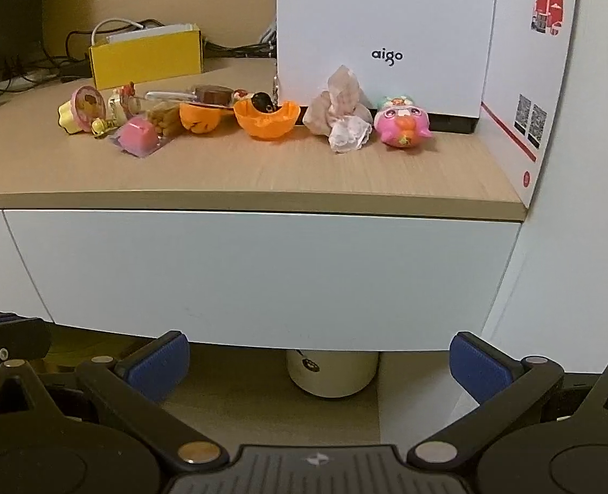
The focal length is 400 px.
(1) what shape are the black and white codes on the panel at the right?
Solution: square
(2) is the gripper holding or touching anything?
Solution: no, it's empty
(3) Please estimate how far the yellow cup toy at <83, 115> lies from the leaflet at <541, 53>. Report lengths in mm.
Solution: 431
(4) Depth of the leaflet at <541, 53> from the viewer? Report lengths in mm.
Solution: 224
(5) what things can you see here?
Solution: small toys, crumpled tissue, yellow box, white aigo box, cables, desk
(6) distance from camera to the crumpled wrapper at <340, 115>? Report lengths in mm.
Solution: 331
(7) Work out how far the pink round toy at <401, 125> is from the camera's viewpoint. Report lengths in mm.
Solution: 318
